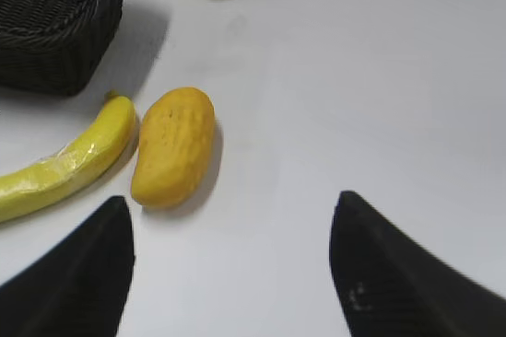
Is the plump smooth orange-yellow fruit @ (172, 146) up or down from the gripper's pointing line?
down

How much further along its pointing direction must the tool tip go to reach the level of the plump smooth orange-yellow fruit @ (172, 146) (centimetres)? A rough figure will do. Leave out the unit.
22

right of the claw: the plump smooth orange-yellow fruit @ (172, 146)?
No

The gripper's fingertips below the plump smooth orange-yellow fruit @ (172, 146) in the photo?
Yes

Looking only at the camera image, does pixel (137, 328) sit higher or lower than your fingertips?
Lower

